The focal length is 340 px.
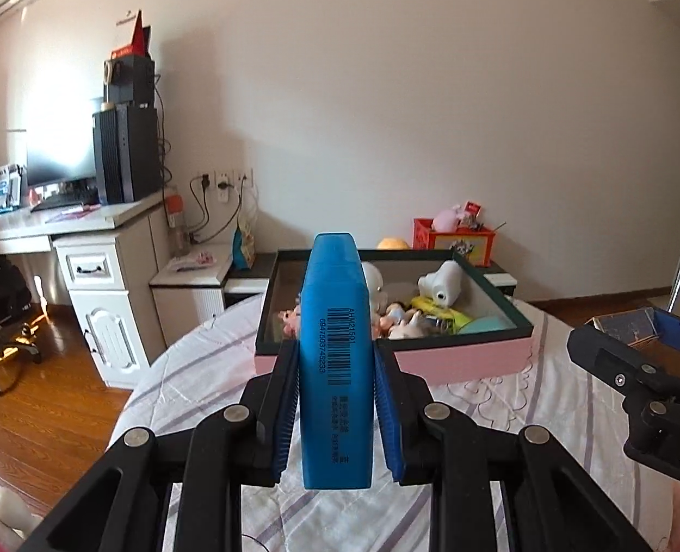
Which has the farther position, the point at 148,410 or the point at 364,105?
the point at 364,105

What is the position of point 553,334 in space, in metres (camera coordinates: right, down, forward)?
(0.287, 0.081, 0.381)

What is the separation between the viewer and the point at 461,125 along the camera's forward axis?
4.539 ft

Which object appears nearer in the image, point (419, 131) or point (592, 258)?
point (419, 131)

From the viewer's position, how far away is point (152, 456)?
0.06 metres

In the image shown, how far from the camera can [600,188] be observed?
156.5 cm

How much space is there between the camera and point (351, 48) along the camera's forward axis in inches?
47.70

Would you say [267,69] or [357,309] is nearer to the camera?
[357,309]

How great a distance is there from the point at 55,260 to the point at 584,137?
3.20 metres

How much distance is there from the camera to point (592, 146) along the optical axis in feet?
4.79

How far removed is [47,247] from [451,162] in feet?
5.70

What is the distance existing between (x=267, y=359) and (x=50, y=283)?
2138mm

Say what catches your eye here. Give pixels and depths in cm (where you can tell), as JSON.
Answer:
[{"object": "blue rectangular case", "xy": [338, 367], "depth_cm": 10.5}, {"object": "wooden floor", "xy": [14, 411]}, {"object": "white desk", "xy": [85, 253], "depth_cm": 89.0}]

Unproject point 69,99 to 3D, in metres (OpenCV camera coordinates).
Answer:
(-1.380, -0.887, 1.102)

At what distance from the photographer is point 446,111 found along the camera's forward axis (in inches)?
53.26

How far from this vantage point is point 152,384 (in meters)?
0.29

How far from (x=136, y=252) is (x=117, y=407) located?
0.64 metres

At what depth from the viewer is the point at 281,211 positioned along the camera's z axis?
1460 mm
